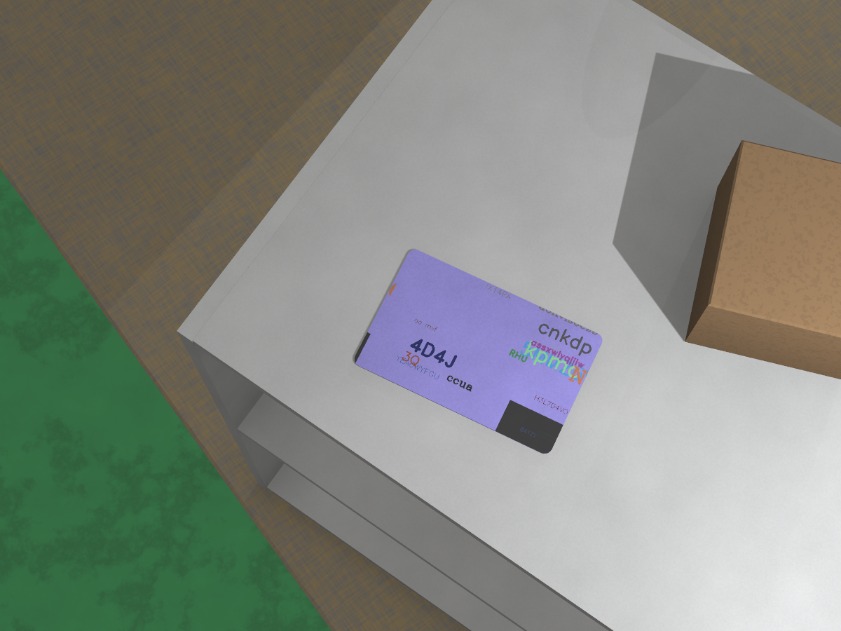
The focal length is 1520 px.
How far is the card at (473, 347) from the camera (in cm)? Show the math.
True span: about 8.6 cm
Edge pixels: (381, 304), (576, 396)
Span in the image = sqrt((576 - 381)^2 + (396 - 304)^2) = 216 px
Distance = focal length * true span / span in the image = 1520 * 8.6 / 216 = 60.5 cm
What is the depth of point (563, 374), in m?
0.601
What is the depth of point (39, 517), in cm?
169.6
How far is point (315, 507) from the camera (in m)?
0.910
